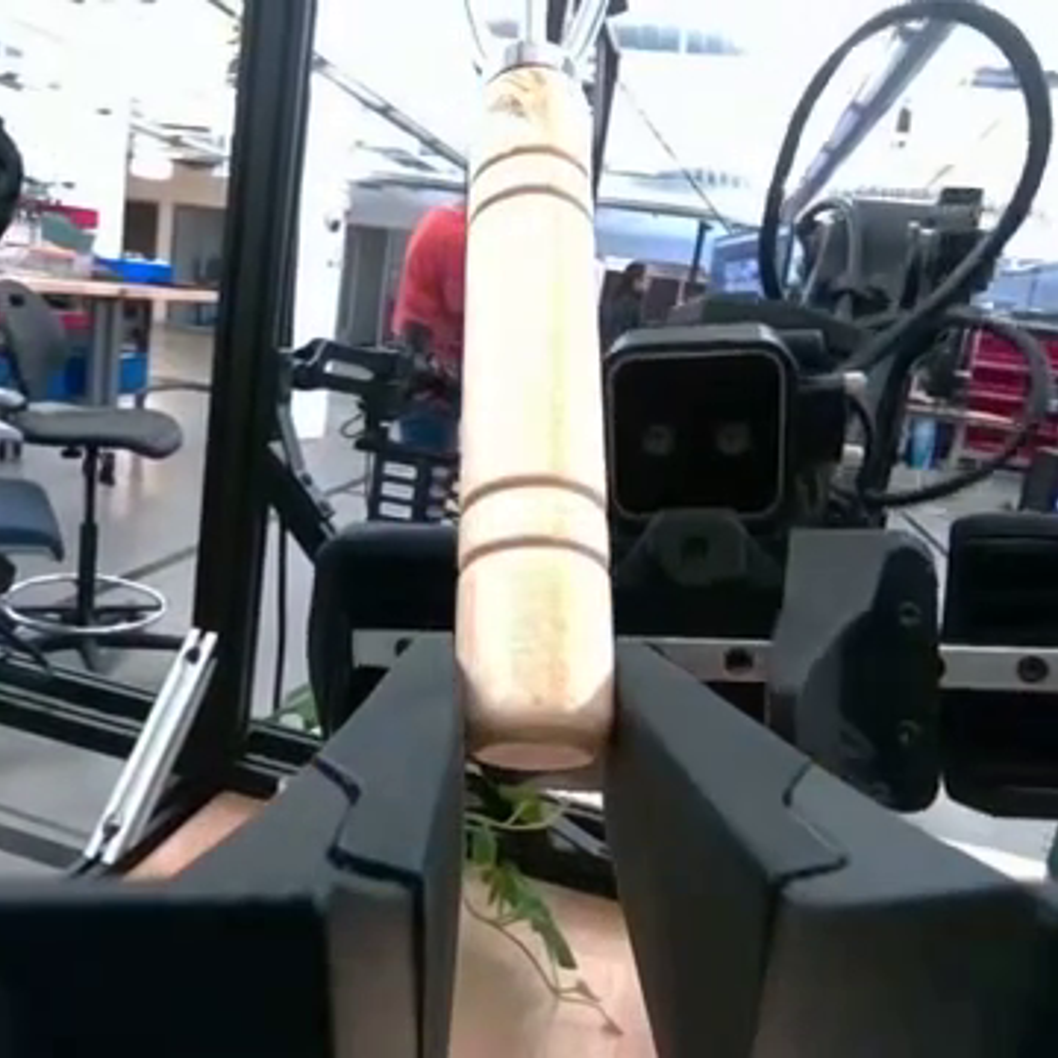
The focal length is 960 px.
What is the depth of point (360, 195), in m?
4.68
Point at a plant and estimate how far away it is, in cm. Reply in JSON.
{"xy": [521, 812], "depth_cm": 52.7}
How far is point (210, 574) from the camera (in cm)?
60.9
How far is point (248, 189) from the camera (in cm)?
56.5
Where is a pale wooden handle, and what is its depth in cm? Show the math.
Position in the image: (533, 524)
Endpoints: (462, 420), (601, 420)
Apparent size = 601 - 462 = 139 px
True size ~ 1.6 cm
Depth = focal length * true size / apparent size = 960 * 1.6 / 139 = 11.1 cm
